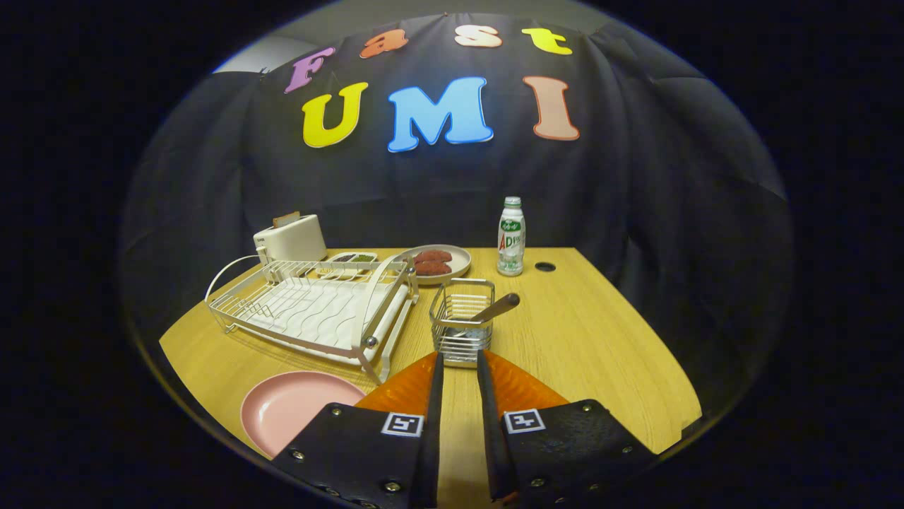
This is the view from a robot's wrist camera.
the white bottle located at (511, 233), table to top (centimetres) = 19.2
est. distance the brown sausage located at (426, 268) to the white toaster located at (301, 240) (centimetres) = 37.3
